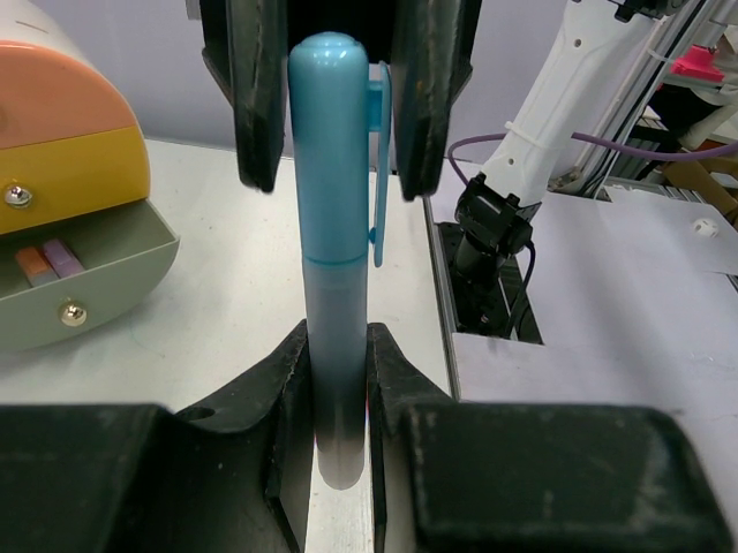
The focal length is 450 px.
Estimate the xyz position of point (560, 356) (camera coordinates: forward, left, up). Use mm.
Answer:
(550, -245, -92)

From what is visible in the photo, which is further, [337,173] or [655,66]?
[655,66]

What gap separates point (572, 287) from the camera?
64.6 cm

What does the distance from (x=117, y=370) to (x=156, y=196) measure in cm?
28.0

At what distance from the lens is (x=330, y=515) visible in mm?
378

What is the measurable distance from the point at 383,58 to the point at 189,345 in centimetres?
42.8

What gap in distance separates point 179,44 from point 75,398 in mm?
526

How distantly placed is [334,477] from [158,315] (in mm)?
410

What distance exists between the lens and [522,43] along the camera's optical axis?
679 millimetres

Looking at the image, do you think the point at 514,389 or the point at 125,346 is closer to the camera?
the point at 125,346

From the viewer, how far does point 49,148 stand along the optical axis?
38.3 cm

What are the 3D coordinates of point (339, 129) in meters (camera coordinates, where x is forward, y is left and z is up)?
(0.081, 0.004, 0.027)

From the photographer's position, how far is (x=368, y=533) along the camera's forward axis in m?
0.373

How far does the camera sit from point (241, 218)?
621 millimetres

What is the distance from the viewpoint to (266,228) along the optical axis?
2.023ft

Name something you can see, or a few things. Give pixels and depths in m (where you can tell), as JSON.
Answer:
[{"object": "grey-olive drawer", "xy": [81, 305], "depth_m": 0.406}, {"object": "pen", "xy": [329, 229], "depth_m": 0.093}, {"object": "yellow drawer", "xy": [69, 173], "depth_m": 0.406}, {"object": "thin flat clip", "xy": [378, 163]}, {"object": "orange drawer", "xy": [58, 92], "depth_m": 0.365}]

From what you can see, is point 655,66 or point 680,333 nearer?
point 680,333

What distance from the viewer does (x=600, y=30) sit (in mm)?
384
